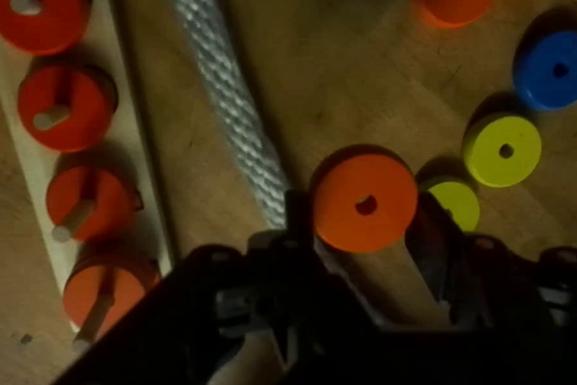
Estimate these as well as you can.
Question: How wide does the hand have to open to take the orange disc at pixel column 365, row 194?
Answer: 0.035 m

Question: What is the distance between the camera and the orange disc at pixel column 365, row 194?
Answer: 0.154 m

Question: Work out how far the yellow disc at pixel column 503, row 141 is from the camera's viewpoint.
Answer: 0.223 m

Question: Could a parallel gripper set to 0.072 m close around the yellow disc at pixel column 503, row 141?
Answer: Yes

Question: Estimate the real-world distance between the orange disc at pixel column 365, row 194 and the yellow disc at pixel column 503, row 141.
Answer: 0.106 m

